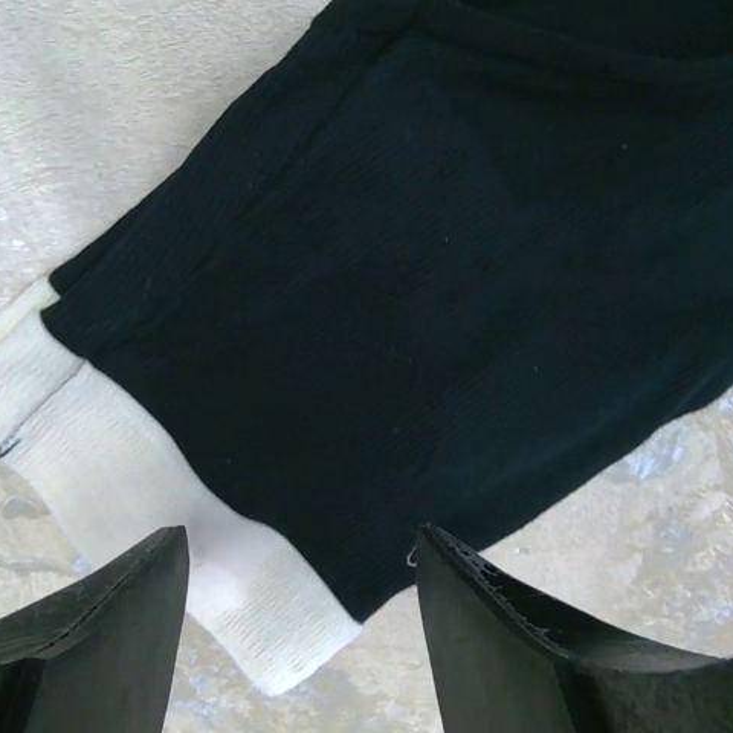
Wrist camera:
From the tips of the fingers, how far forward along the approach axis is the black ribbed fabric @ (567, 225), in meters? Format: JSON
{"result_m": 0.061}

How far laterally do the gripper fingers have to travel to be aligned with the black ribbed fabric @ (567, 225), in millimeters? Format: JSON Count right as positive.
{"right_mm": 67}

